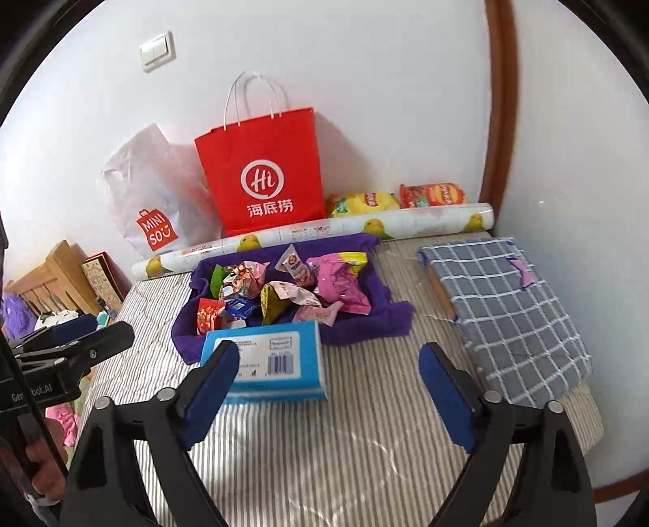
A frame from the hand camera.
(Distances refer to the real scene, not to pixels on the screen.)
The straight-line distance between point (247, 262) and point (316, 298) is 13.4 cm.
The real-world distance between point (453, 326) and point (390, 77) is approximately 51.3 cm.
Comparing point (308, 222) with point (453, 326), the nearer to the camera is point (453, 326).
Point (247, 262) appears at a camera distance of 39.9 cm.
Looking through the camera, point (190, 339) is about 32.5 cm away.
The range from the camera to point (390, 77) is 40.1 cm.
